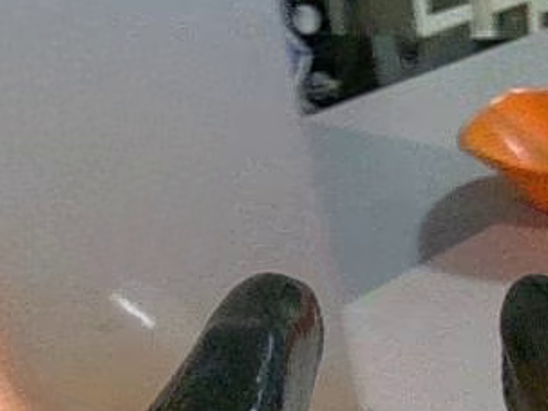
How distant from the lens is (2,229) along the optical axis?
0.178 m

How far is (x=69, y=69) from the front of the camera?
176 millimetres

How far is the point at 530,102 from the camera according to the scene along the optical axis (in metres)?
0.570

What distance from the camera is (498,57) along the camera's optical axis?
2.838ft

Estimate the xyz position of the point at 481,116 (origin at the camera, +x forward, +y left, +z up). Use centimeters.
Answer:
(55.9, -16.0, 6.8)

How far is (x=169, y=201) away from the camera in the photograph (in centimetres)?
19.7

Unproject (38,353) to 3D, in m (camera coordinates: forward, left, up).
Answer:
(0.189, 0.058, -0.037)

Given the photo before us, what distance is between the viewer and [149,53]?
0.609 ft

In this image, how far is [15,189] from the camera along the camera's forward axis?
0.177 meters

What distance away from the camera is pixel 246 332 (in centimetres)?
8.1

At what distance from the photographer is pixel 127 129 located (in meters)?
0.187
